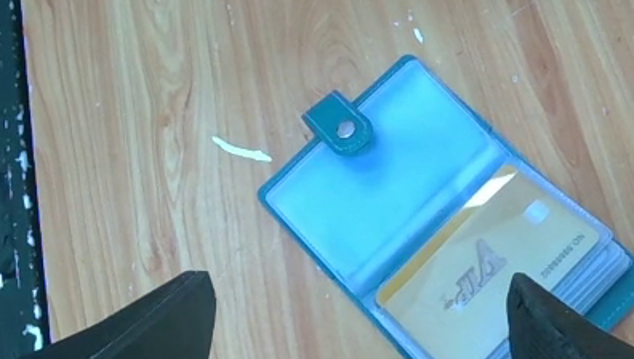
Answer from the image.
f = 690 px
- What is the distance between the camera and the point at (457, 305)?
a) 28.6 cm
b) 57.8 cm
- a) 28.6 cm
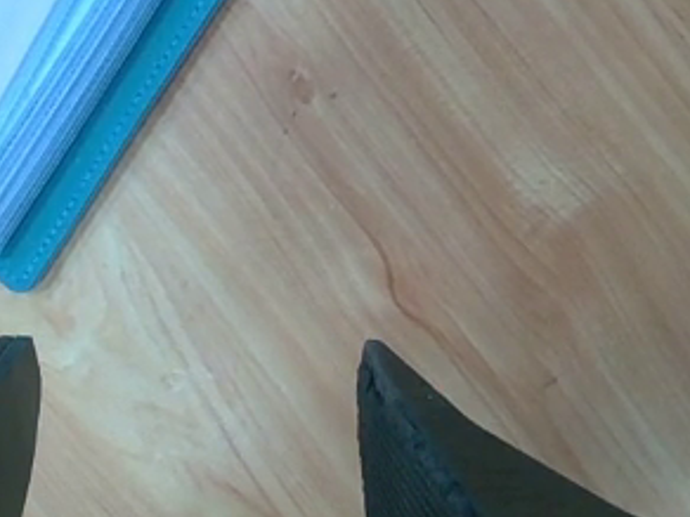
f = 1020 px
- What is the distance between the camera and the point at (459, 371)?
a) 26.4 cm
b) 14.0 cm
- a) 26.4 cm
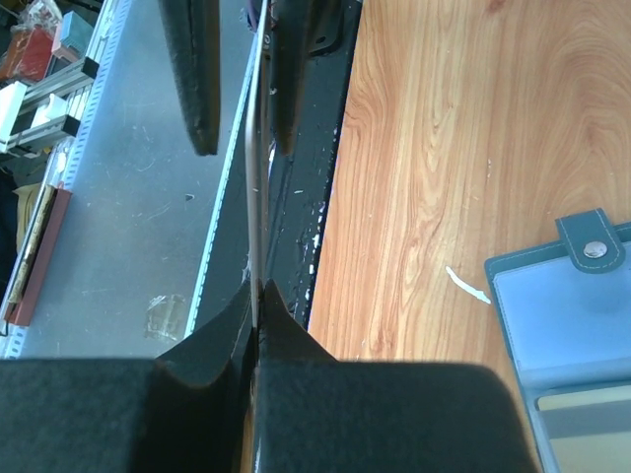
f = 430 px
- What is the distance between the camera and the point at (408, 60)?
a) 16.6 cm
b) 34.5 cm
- b) 34.5 cm
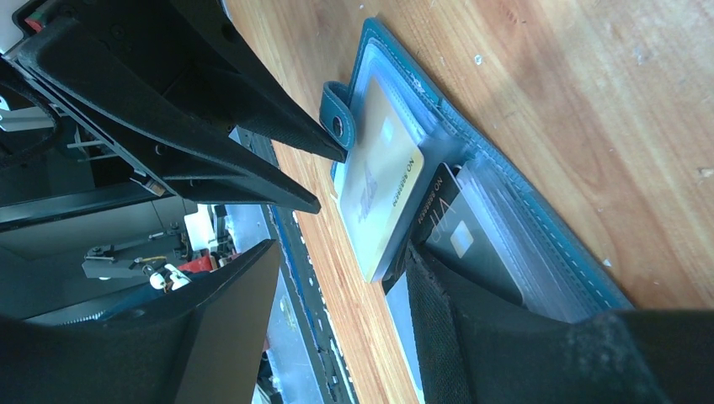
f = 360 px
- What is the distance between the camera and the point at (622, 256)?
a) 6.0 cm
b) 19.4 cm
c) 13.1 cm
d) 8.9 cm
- d) 8.9 cm
